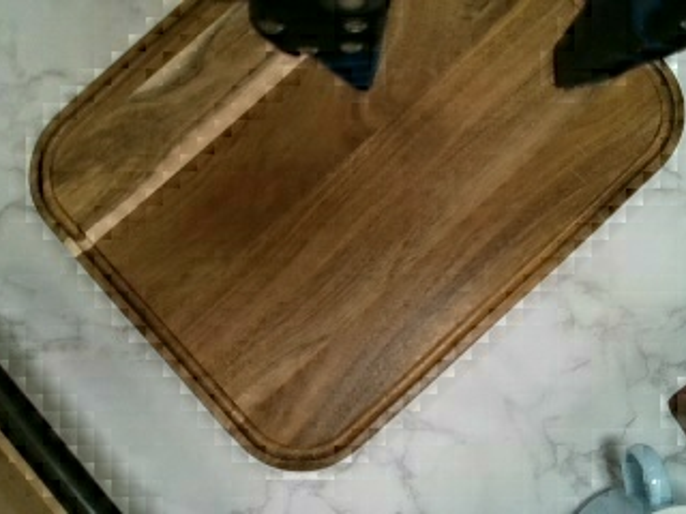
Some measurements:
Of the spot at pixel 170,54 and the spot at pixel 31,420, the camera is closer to the spot at pixel 31,420.
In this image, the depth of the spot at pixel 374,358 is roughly 44.1 cm.
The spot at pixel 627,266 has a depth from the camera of 46.2 cm.
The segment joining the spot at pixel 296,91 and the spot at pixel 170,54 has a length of 9.5 cm.
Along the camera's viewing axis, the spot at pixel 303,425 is 43.7 cm out.
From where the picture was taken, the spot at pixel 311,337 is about 44.4 cm away.
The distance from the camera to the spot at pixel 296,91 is 46.3 cm.
